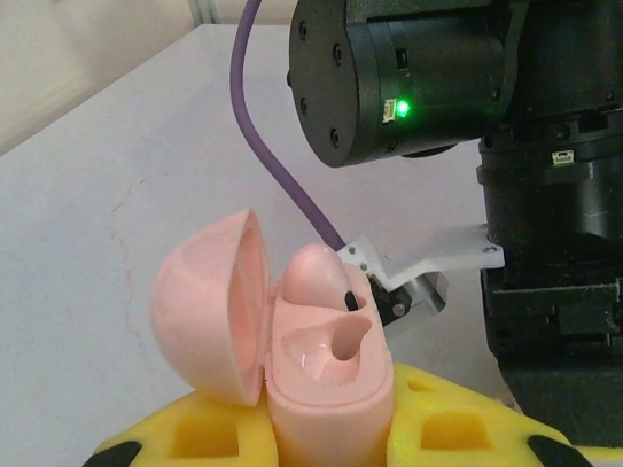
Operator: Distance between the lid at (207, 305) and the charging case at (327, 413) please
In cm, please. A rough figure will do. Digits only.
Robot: 2
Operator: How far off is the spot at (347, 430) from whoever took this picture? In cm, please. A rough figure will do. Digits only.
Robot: 6
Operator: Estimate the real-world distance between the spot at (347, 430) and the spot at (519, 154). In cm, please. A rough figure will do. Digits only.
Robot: 14
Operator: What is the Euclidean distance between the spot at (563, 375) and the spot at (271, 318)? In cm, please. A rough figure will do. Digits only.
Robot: 14
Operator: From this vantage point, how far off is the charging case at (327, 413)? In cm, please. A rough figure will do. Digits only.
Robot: 6
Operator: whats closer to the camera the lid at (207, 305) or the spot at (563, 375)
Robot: lid at (207, 305)
